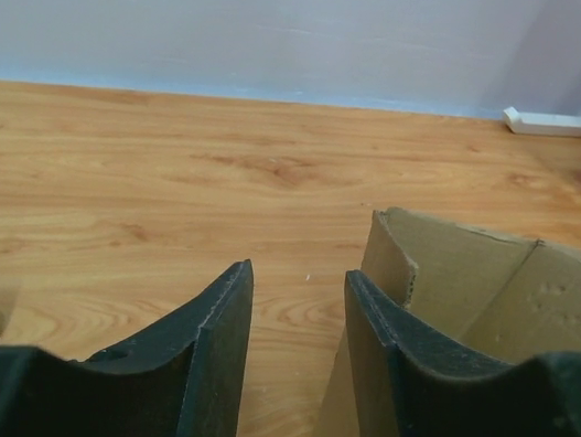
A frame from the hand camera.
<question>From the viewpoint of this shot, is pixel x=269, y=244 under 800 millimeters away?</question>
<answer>yes</answer>
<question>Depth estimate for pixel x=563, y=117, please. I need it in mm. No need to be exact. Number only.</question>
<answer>663</answer>
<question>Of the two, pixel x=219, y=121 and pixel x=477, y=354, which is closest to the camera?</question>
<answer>pixel x=477, y=354</answer>
